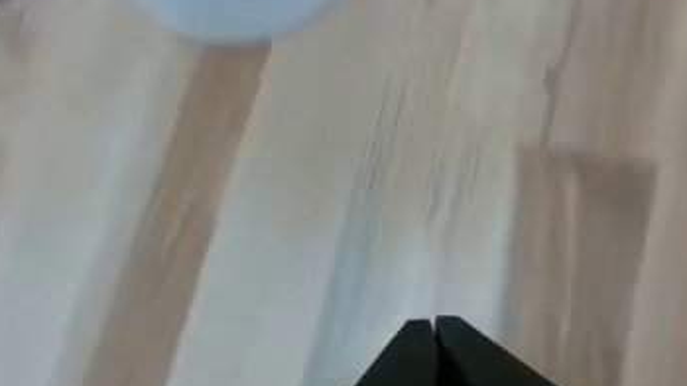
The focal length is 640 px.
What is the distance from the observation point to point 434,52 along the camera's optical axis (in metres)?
0.21

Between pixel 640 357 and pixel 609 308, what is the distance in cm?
1.5

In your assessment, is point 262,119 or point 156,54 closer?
point 262,119

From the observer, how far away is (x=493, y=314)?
0.585ft

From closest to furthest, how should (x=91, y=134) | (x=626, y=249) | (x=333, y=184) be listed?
(x=626, y=249), (x=333, y=184), (x=91, y=134)

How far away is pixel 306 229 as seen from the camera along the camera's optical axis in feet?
0.67

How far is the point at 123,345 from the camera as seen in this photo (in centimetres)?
20.9

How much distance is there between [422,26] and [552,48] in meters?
0.04

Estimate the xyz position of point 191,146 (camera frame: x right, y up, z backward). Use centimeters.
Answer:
(-5.2, 1.6, -22.4)

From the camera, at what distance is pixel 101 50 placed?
0.25m

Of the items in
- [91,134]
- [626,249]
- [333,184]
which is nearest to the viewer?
[626,249]

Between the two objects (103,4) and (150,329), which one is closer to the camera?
(150,329)

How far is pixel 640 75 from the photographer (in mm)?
187

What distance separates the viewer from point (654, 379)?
6.36 inches

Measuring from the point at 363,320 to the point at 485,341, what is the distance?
9.8 centimetres

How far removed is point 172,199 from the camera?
0.723 feet

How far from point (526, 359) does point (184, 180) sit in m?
0.13

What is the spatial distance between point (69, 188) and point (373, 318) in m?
0.12

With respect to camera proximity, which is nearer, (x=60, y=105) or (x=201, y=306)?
(x=201, y=306)

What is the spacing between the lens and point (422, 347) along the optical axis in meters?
0.09

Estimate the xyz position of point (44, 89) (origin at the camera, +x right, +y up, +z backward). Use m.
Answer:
(-0.114, 0.039, -0.252)

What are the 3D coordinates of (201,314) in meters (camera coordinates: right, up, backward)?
(-0.045, -0.039, -0.204)

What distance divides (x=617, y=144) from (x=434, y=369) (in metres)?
0.13
